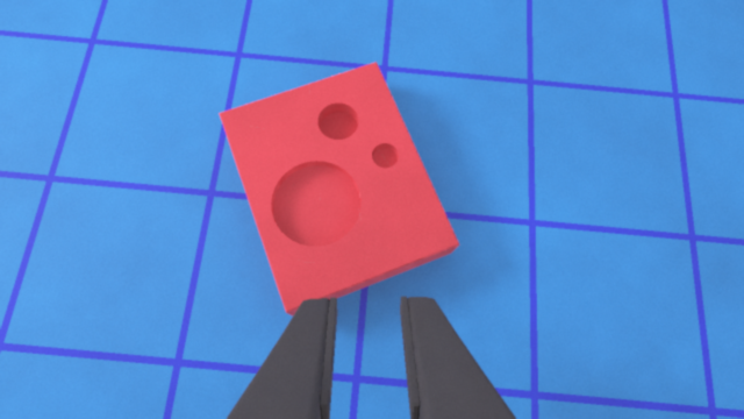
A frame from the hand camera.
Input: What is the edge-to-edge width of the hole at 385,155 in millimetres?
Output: 9
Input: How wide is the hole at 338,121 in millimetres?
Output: 14
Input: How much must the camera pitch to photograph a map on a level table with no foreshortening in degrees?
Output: 17
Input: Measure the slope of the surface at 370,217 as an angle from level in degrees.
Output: 0
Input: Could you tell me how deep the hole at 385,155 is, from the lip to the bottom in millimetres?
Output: 4
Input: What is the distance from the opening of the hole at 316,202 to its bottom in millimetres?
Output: 4
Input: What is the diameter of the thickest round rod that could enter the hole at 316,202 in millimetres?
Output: 30
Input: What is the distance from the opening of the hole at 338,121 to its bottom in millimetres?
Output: 7
